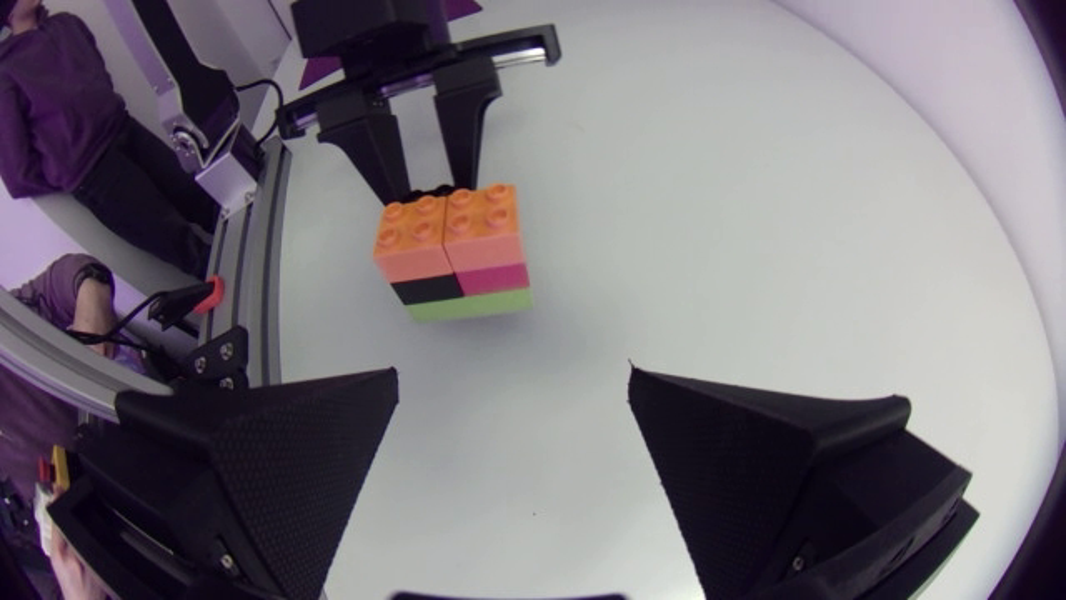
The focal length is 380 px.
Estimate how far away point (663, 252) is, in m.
0.25
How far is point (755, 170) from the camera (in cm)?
27.2
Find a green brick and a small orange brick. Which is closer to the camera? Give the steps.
Green brick: at (512, 300), depth ≈ 17.9 cm
Small orange brick: at (483, 234), depth ≈ 15.0 cm
Compare the depths: 15.0 < 17.9
Closer: small orange brick
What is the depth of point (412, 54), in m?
0.15
